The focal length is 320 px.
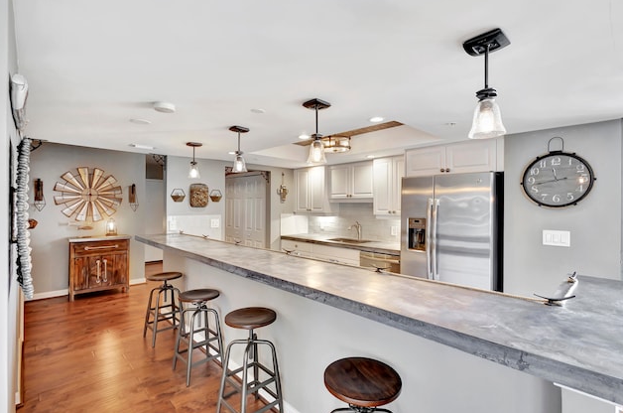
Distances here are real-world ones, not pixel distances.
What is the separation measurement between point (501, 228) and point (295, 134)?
91.6 inches

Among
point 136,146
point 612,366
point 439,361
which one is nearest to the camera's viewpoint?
point 612,366

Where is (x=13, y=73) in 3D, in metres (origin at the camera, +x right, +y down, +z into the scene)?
(-1.22, -0.54, 1.33)

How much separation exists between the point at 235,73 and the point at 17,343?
2.36 m

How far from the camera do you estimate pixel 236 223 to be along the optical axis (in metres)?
6.80

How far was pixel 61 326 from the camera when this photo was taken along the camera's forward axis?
371 centimetres

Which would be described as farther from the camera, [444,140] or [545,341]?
[444,140]

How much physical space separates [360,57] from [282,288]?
1.22 meters

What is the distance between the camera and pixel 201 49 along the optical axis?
4.98 ft

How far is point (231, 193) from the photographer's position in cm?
706

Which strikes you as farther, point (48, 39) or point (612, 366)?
point (48, 39)

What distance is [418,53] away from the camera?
152 cm

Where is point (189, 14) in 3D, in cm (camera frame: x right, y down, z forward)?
(-46, -73, 123)

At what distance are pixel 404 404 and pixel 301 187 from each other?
460cm

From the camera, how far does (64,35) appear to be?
1.40 metres

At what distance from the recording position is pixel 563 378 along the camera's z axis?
808mm

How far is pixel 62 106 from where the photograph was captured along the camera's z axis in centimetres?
241

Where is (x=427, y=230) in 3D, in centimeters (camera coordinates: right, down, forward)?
(129, 27, 359)

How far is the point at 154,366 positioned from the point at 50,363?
92 centimetres

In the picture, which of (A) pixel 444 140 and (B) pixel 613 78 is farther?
(A) pixel 444 140

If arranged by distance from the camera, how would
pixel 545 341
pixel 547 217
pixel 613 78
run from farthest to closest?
pixel 547 217 → pixel 613 78 → pixel 545 341

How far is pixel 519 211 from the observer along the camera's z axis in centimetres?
315

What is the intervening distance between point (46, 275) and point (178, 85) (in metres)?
4.49
